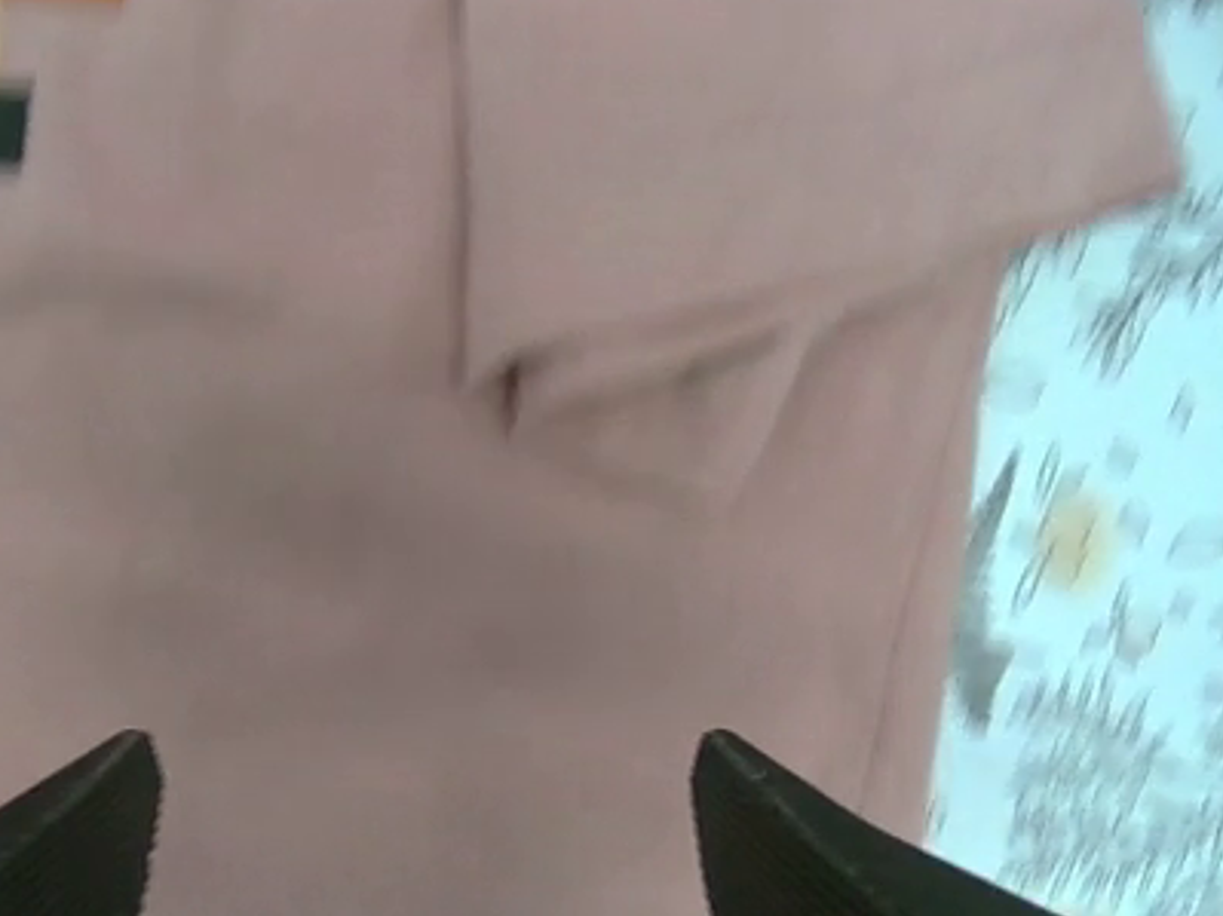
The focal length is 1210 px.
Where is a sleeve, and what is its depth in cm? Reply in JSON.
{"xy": [777, 87], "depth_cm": 19.9}
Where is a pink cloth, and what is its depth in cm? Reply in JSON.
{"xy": [427, 405], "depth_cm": 20.7}
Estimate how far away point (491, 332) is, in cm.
20.5
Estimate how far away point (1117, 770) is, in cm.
21.9
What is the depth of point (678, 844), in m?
0.22
